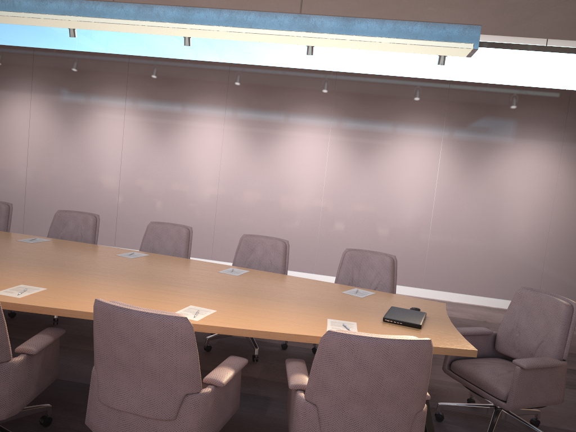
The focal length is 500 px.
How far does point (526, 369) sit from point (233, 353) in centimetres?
228

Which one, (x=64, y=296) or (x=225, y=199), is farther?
(x=225, y=199)

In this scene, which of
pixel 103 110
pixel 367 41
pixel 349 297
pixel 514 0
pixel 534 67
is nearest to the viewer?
pixel 367 41

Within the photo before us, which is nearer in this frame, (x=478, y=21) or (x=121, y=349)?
(x=121, y=349)

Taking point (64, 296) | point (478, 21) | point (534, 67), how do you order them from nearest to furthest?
point (64, 296), point (478, 21), point (534, 67)

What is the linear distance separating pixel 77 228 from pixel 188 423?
3.32 meters

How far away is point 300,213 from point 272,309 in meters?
4.31

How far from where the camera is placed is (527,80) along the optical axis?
6987mm

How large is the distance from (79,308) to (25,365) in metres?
0.38

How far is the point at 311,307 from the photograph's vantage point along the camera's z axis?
10.2ft

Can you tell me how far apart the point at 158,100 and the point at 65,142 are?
1.64 meters

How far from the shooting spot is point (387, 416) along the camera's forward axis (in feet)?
7.00

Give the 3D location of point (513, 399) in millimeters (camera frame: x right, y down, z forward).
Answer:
(1317, 1071, 2917)

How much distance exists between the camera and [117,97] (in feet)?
24.7

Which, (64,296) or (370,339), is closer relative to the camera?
(370,339)

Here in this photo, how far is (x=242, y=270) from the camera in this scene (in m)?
4.01

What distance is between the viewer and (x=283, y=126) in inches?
283

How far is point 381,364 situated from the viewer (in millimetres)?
2060

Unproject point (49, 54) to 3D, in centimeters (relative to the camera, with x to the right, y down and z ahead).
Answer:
(-364, -247, 763)

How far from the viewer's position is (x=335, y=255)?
7.23 meters

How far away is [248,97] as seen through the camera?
23.8 feet

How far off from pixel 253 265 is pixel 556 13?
10.9 ft

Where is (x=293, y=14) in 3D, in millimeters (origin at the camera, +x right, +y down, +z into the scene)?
(36, -1221, 3029)
